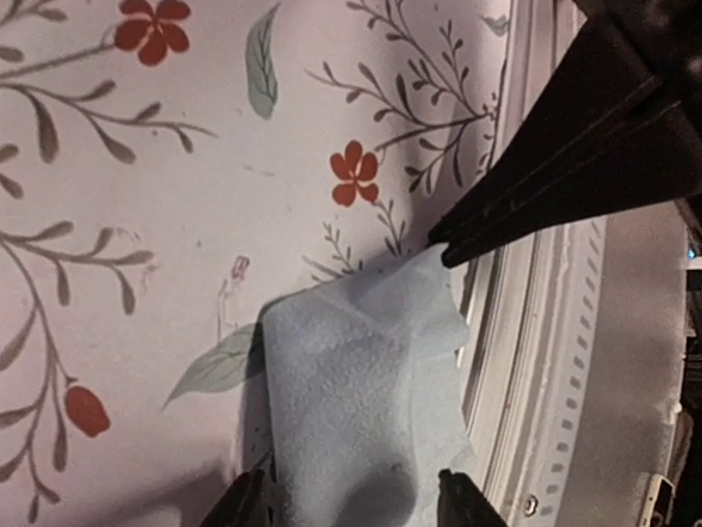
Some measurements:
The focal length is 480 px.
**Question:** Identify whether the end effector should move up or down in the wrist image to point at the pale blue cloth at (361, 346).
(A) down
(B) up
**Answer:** B

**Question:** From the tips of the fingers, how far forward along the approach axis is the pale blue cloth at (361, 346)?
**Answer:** 2.0 cm

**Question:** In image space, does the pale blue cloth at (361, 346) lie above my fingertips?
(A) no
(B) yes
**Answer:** B

